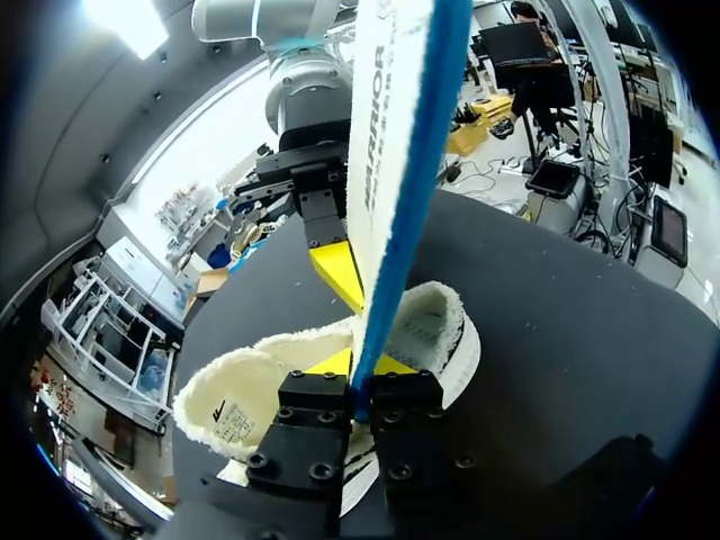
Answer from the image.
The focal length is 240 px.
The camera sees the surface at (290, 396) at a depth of 0.073 meters.
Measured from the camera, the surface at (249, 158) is 3.781 meters away.
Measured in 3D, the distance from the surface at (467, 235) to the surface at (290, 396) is 0.229 meters.
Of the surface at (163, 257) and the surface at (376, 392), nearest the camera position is the surface at (376, 392).
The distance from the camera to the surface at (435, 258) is 0.242 meters.
